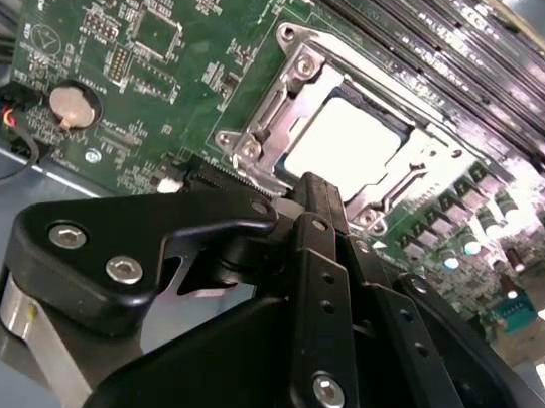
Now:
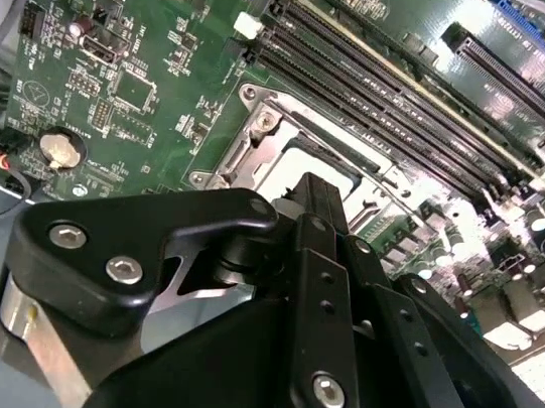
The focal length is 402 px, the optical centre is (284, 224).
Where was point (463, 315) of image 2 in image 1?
[512, 295]
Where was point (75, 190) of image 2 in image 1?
[87, 156]
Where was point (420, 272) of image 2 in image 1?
[465, 246]
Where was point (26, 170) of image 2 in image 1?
[33, 134]
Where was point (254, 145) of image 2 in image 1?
[291, 96]
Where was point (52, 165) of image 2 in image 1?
[63, 125]
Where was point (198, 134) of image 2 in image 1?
[228, 86]
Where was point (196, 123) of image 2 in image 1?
[226, 72]
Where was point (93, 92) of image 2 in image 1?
[110, 36]
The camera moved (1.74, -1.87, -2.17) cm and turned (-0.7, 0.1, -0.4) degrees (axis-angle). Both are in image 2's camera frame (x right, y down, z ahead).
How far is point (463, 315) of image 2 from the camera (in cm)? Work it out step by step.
In image 1: (512, 295)
Lens distortion: small
Without the rotation = (512, 295) rotated by (0.7, -0.1, 0.4) degrees = (510, 291)
Parallax in x = 510 − 463 = 47 px
Pixels from centre = 510 − 284 = 226 px
Depth = (focal length × move right − pixels from centre × move ahead) ÷ parallax = (402 × 1.74 − 226 × (-2.17)) ÷ 47 = (699.48 − (-490.42)) ÷ 47 = 1189.9 ÷ 47 = 25.3 cm
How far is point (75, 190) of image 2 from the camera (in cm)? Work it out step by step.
In image 1: (87, 156)
Lens distortion: small
Without the rotation = (87, 156) rotated by (0.7, -0.1, 0.4) degrees = (86, 149)
Parallax in y = 149 − 190 = -41 px
Pixels from centre = 149 − 224 = -75 px
Depth = (focal length × move down − pixels from centre × move ahead) ÷ parallax = (402 × (-1.87) − (-75) × (-2.17)) ÷ (-41) = (-751.74 − 162.75) ÷ (-41) = -914.49 ÷ (-41) = 22.3 cm
